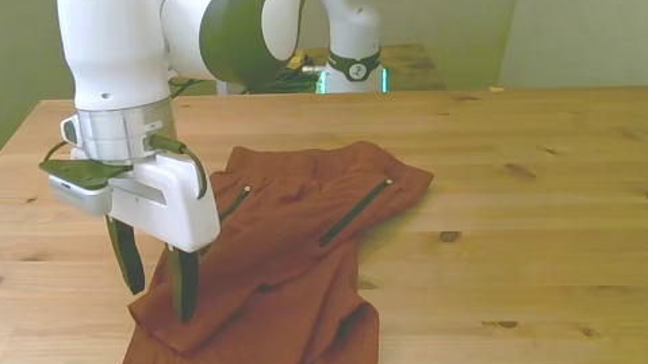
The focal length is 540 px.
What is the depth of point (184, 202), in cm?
44.9
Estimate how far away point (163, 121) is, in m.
0.486
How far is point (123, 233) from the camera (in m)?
0.570
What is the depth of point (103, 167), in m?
0.500
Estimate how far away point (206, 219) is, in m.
0.465
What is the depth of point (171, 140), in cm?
49.9
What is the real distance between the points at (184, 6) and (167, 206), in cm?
18.2
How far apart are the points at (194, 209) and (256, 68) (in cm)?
13.4
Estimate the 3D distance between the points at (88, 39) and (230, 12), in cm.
12.0
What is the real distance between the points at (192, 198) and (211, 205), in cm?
2.2
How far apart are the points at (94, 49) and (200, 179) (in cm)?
13.9
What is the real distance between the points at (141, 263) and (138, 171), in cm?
15.8
